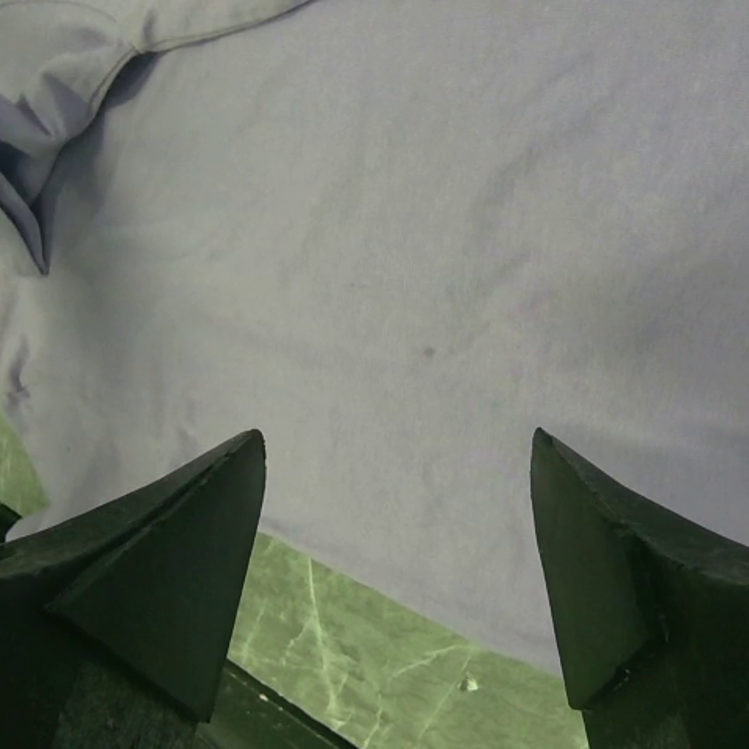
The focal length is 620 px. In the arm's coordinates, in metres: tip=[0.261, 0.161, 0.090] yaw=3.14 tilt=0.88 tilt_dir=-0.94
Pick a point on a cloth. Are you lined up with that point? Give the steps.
Cloth: at (389, 234)
Spot straight below the gripper: (537, 386)
Error right in the image ~ -0.062 m
Error up in the image ~ 0.052 m
Image right, in the arm's axes = (cos(yaw), sin(yaw)) = (cos(3.14), sin(3.14)) = (-1.000, 0.002)
Image up, in the arm's axes = (-sin(yaw), cos(yaw)) = (-0.002, -1.000)
Move = error right * image right + error up * image up = -0.062 * (-1.000, 0.002) + 0.052 * (-0.002, -1.000) = (0.062, -0.052) m
New position = tip + move = (0.261, 0.161) + (0.062, -0.052) = (0.323, 0.109) m
Distance to move = sqrt(0.062**2 + (-0.052)**2) = 0.081 m
Lined up (within 0.02 m)? 0.081 >= 0.02, so no
